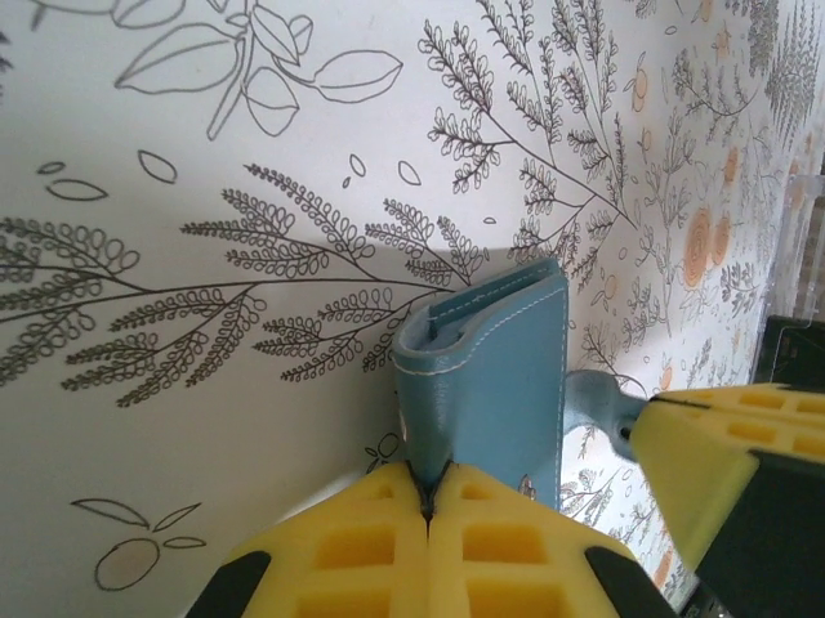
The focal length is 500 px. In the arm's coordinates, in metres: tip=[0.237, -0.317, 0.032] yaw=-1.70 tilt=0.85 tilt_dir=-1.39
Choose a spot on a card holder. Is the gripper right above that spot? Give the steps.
Card holder: at (480, 354)
Spot straight below the gripper: (363, 460)
Gap right in the picture ≈ 0.013 m
Gap up in the picture ≈ 0.025 m
Picture right, in the arm's axes = (cos(yaw), sin(yaw)) = (cos(-1.70), sin(-1.70)) = (-0.129, -0.992)
Picture up, in the arm's axes = (-sin(yaw), cos(yaw)) = (0.992, -0.129)
Move = gap right × picture right + gap up × picture up = 0.013 × (-0.129, -0.992) + 0.025 × (0.992, -0.129) = (0.023, -0.016) m
Target = tip + move = (0.237, -0.317) + (0.023, -0.016) = (0.260, -0.333) m
Length of the move = √(0.023² + (-0.016)²) = 0.028 m
Lined up (within 0.02 m)? 0.028 ≥ 0.02, so no
